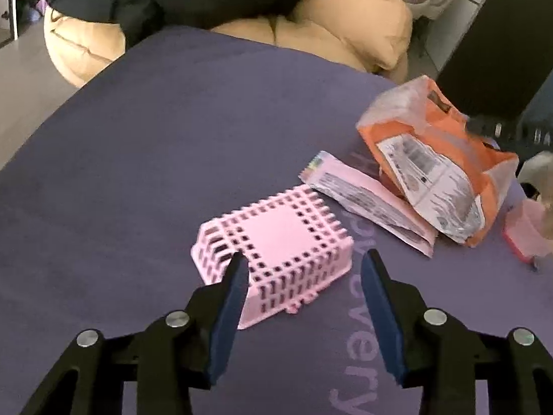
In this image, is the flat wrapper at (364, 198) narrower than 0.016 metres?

Nope.

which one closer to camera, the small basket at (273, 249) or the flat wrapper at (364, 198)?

The small basket.

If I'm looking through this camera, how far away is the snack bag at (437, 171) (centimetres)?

~24.2 centimetres.

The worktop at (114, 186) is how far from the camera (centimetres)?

~18.5 centimetres.

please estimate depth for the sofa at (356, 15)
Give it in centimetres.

~50.4 centimetres.

